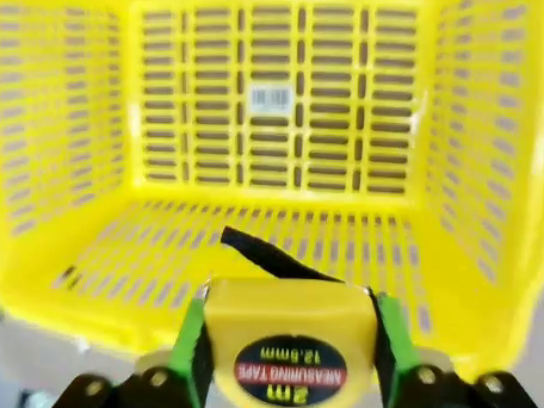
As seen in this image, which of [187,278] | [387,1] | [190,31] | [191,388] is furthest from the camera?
[190,31]

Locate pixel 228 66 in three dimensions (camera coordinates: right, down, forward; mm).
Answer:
(-39, -121, 367)

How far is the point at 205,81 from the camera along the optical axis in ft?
1.234

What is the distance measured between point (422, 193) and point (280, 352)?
10.59 inches

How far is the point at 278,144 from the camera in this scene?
0.380 metres

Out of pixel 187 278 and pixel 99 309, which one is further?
pixel 187 278

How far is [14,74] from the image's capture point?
25.8 centimetres

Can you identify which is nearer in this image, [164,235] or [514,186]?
[514,186]

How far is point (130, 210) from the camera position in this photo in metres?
0.389

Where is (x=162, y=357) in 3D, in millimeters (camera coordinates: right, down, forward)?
(-30, 41, 109)

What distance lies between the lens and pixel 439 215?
0.319m

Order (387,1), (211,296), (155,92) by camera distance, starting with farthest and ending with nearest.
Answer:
(155,92)
(387,1)
(211,296)

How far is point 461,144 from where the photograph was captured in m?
0.275

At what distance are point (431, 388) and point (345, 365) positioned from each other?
4.5 centimetres

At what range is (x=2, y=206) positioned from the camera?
10.44 inches

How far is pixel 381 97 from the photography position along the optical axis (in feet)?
1.157

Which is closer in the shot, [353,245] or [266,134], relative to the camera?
[353,245]

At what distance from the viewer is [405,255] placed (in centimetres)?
30.9

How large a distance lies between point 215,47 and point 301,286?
28.9cm

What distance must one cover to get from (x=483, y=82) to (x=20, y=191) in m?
0.323

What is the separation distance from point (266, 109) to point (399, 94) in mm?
115

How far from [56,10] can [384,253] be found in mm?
314

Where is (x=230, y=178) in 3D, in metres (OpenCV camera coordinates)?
(-0.038, -0.024, 0.399)
